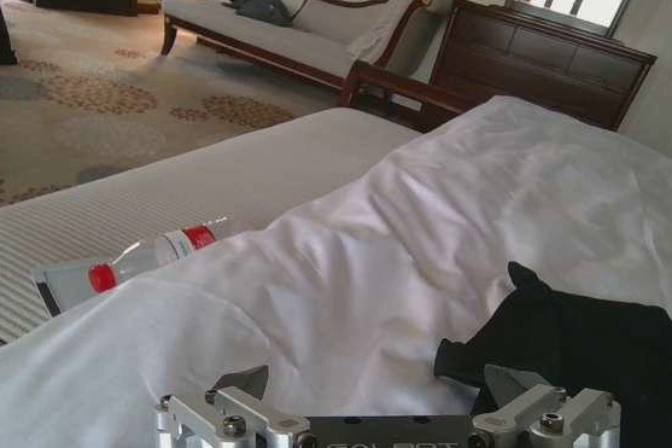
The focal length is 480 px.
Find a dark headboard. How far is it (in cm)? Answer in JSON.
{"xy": [498, 51], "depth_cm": 273.3}
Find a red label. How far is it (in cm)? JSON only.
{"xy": [200, 236], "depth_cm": 60.8}
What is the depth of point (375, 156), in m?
1.25
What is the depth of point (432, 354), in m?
0.36
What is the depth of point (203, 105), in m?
2.63
